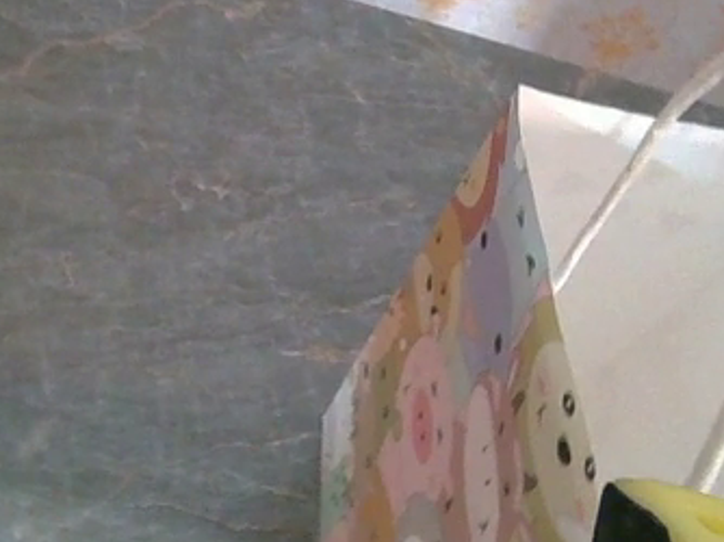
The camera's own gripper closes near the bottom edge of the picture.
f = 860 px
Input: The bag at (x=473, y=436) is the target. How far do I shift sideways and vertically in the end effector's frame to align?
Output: 0.06 meters right / 0.10 meters down
